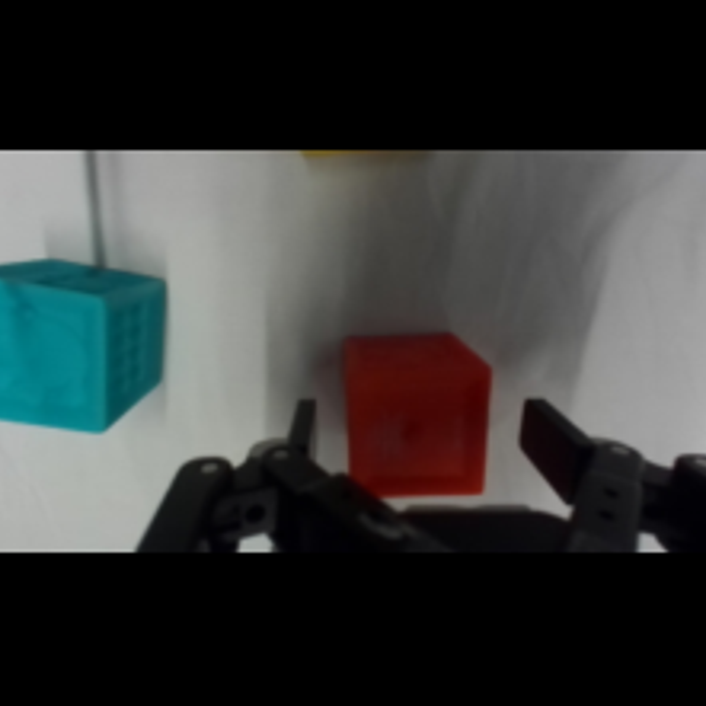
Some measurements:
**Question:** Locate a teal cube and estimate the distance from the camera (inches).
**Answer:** <78, 343>, 6in

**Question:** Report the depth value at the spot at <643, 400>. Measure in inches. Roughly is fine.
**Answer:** Approx. 8in

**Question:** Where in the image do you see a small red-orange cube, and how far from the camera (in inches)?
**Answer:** <416, 413>, 6in

